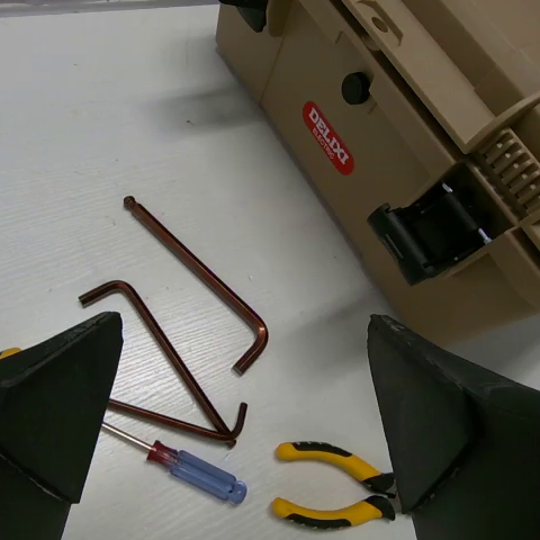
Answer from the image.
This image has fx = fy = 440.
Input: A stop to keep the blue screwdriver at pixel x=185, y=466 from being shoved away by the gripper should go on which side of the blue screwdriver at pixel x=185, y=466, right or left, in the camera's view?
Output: Left.
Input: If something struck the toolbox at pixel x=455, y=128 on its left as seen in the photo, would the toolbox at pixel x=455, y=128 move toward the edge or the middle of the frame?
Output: The edge.
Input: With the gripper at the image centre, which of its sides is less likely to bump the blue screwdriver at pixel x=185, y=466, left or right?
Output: Right.
